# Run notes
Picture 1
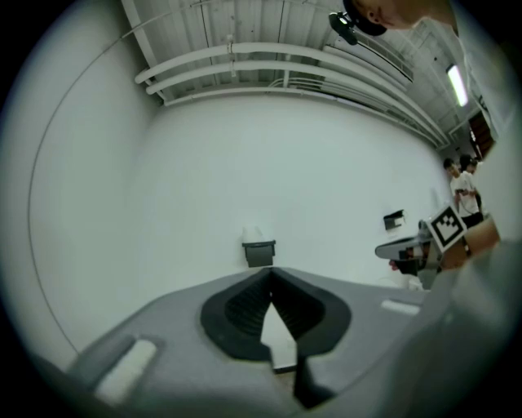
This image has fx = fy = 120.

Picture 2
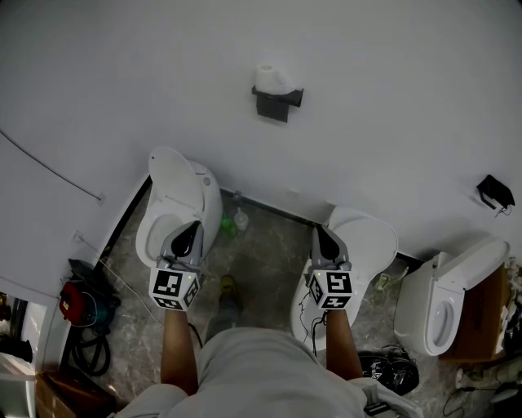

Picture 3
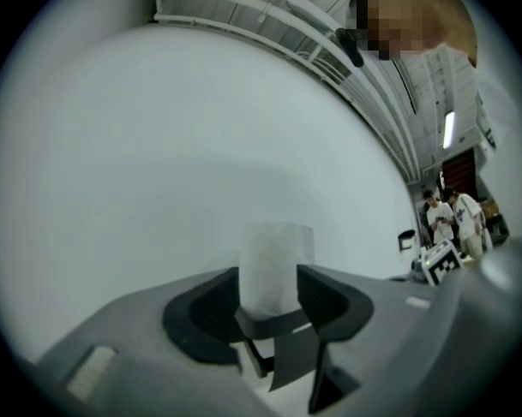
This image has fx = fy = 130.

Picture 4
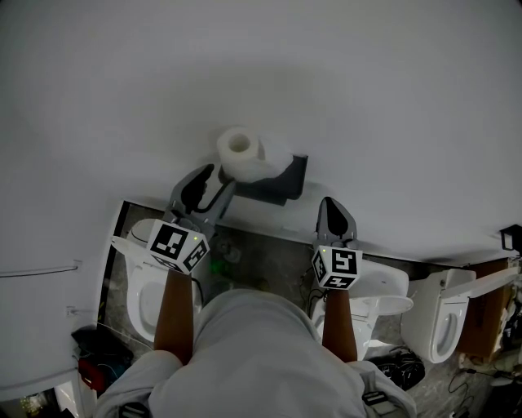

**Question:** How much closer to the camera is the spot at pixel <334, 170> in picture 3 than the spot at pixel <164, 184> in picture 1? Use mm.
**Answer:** 419 millimetres

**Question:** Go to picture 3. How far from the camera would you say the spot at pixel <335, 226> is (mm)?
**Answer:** approximately 368 millimetres

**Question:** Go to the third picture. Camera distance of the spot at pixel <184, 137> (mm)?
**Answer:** approximately 223 millimetres

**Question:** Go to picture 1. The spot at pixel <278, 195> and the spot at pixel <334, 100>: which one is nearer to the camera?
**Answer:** the spot at pixel <278, 195>

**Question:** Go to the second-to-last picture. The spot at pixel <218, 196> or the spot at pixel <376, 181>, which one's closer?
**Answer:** the spot at pixel <218, 196>

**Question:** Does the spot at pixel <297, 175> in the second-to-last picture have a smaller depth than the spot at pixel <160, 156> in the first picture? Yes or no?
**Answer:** yes

